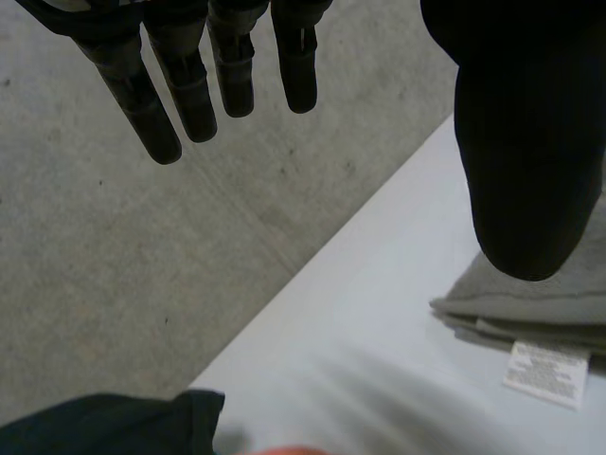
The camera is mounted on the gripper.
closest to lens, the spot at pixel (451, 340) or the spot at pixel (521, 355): the spot at pixel (521, 355)
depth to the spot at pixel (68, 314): 52cm
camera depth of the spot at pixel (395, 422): 27cm
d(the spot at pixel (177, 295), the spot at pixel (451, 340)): 43cm
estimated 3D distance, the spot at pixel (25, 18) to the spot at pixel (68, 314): 40cm
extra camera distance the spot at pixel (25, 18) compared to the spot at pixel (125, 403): 17cm
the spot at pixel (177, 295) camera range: 59cm
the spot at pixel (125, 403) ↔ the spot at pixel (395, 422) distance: 22cm
